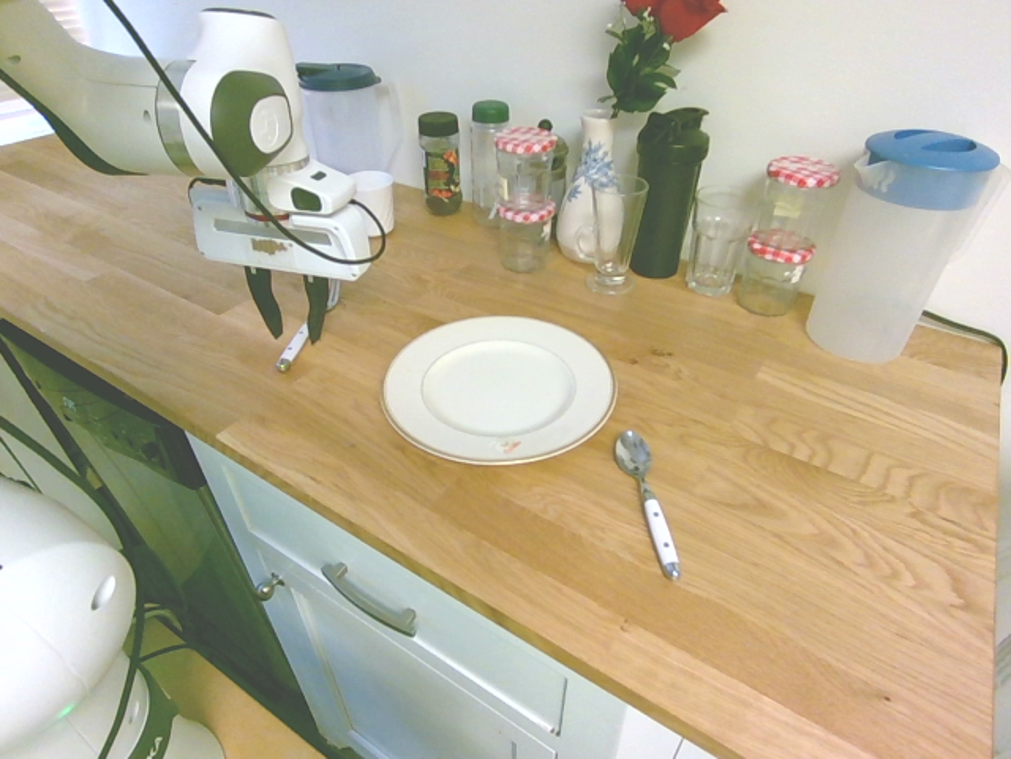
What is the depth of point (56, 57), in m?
0.465
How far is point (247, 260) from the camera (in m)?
0.701
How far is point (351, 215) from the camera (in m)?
0.660
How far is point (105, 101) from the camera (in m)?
0.502
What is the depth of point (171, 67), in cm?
50.5
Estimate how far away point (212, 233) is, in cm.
69.3
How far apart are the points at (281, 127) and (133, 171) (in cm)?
13.4
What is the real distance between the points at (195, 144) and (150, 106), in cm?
4.2
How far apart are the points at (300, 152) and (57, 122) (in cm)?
20.2
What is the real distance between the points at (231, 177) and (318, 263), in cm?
14.9
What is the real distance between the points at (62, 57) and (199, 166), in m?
0.114
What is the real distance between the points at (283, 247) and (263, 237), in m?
0.025
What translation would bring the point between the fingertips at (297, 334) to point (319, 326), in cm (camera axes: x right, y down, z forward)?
3.6, -0.7, -2.9
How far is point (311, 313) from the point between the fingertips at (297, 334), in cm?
5.2
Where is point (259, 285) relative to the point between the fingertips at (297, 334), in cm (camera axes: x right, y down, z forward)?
-3.0, -5.4, -4.2
